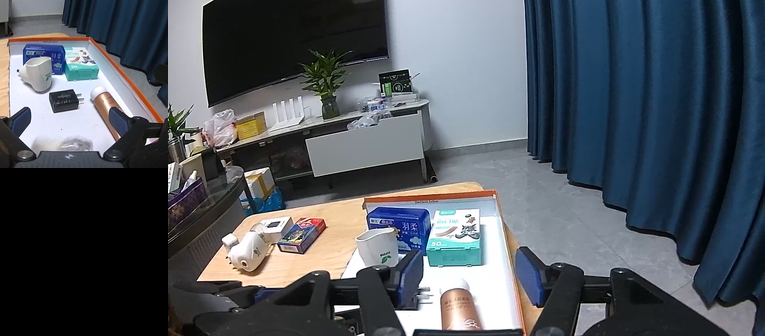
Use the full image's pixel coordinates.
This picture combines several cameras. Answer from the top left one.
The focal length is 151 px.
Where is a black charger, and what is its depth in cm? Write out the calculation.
Pixel: (64, 100)
Edges: (65, 90), (68, 110)
Apparent size = √((68 − 65)² + (110 − 90)²) = 20 px
True size ≈ 3.5 cm
Distance from the camera = focal length × true size / apparent size = 151 × 3.5 / 20 = 26.4 cm
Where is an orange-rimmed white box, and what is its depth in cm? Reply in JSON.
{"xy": [121, 76], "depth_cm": 28.9}
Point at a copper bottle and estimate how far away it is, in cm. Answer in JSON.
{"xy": [103, 100], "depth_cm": 24.2}
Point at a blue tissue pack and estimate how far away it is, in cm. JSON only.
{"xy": [57, 58], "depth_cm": 30.1}
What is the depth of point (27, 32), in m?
1.37
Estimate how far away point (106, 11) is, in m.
1.20
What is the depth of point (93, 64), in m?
0.32
